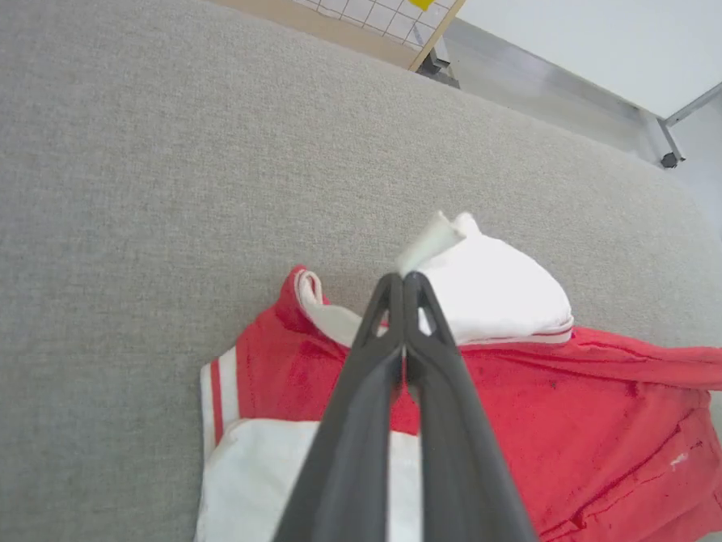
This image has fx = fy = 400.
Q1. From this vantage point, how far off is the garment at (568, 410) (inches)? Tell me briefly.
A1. Its depth is about 10.6 inches.

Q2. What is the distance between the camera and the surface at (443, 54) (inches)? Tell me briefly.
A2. Somewhere near 36.6 inches.

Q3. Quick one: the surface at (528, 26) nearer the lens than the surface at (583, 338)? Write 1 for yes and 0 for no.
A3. 0

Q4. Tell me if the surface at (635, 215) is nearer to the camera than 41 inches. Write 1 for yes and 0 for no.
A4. 1

